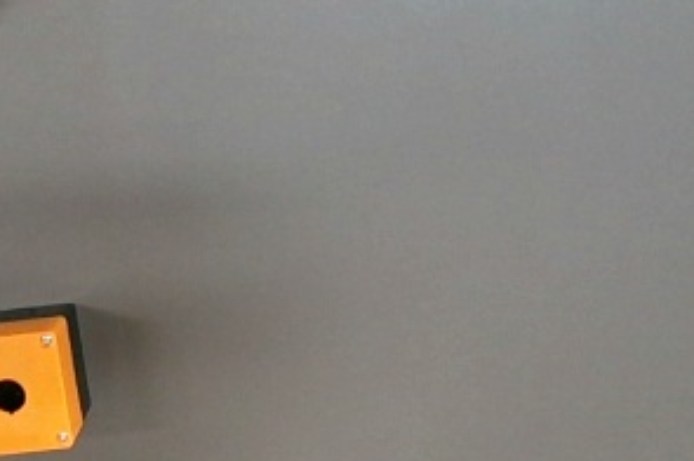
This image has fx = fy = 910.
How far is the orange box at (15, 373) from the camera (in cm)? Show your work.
Real size ≈ 9.1 cm
Edge pixels: (7, 312), (27, 452)
Size in the image = sqrt((27 - 7)^2 + (452 - 312)^2) = 141 px
Distance from the camera = focal length * real size / size in the image = 910 * 9.1 / 141 = 58.7 cm
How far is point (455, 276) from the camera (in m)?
0.619
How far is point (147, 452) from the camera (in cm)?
64.2
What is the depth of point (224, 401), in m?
0.635
